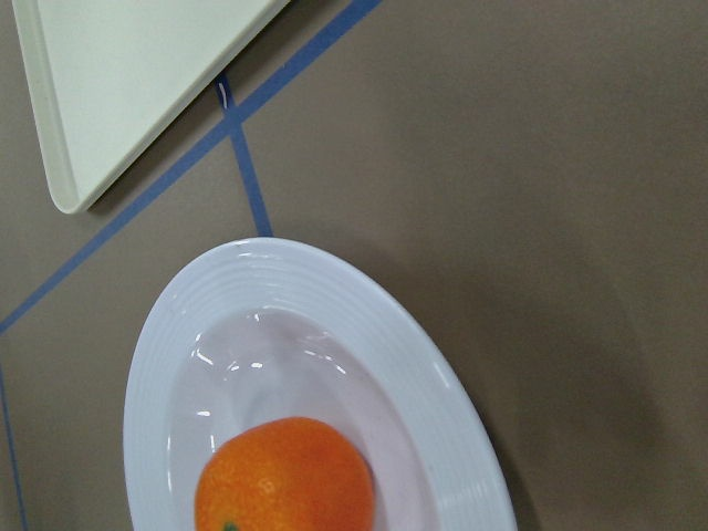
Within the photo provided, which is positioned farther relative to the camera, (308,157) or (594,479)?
(308,157)

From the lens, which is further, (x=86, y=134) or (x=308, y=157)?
(x=86, y=134)

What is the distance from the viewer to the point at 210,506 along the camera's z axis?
19.2 centimetres

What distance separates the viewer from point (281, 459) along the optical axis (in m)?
0.190

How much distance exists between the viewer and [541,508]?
17.9 cm

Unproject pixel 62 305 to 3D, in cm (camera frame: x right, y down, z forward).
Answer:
(-23.2, 3.3, 40.5)

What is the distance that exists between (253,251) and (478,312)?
0.308 ft

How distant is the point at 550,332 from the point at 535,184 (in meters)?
0.051

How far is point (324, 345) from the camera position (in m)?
0.213

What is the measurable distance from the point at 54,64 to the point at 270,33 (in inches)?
9.52

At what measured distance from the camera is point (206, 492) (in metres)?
0.196

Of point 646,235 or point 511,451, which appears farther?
point 511,451

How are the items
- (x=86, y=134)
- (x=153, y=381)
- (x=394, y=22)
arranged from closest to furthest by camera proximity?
(x=394, y=22) < (x=153, y=381) < (x=86, y=134)

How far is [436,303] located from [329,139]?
0.090m

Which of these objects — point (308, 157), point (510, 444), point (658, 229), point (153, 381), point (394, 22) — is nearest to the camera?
point (658, 229)

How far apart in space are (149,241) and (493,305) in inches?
9.02

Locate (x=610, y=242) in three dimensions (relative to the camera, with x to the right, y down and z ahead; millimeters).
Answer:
(82, -7, 164)

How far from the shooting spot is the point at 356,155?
224 mm

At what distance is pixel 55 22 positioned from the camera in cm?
39.1

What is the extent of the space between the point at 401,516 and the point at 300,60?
0.204m

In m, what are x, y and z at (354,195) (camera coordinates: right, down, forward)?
(0.000, -0.030, 0.225)

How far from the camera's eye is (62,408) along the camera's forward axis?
412 mm

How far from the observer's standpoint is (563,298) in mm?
173
